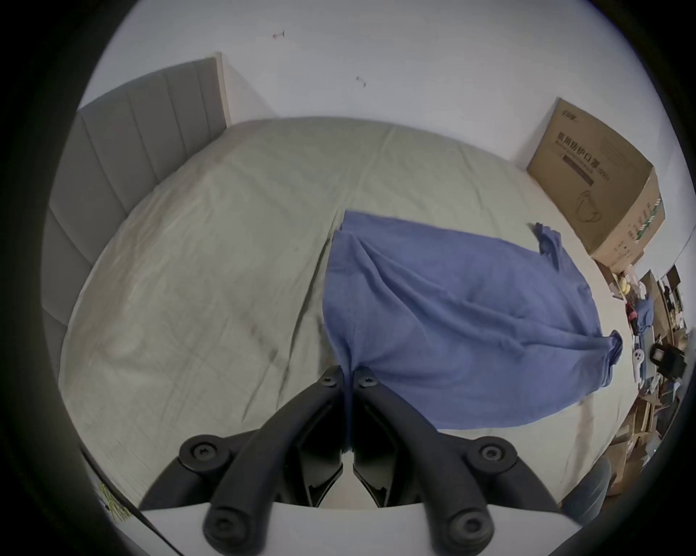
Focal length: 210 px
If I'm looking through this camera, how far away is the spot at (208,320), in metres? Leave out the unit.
0.204

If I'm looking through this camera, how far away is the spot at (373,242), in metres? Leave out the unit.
0.273

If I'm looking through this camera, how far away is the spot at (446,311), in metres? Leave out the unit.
0.221

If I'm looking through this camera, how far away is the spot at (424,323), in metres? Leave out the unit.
0.214

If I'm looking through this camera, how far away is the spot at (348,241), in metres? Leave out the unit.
0.272

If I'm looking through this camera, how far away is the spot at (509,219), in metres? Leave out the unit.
0.376

